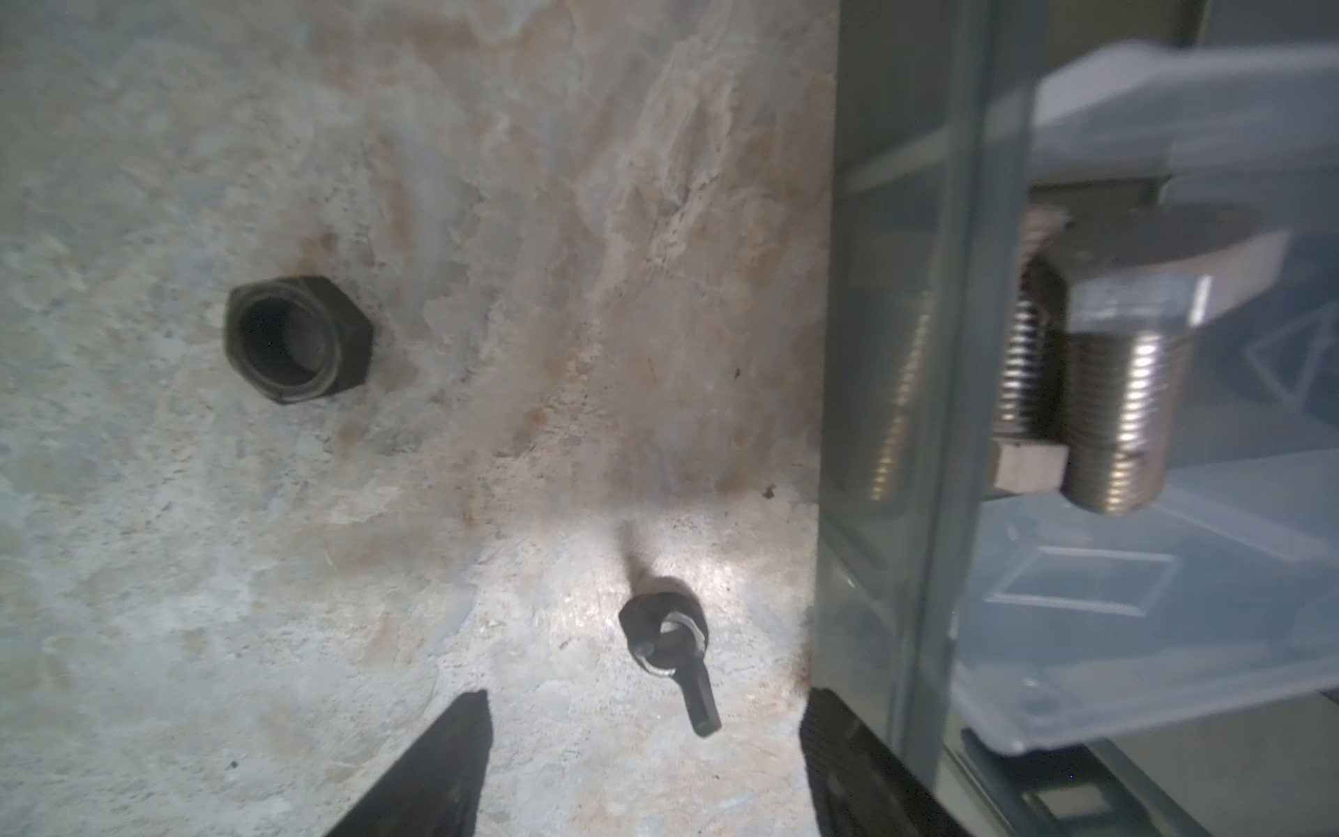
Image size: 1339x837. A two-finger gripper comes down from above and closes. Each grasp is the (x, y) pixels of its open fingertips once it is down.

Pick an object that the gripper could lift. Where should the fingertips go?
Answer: [[272, 213], [352, 444]]

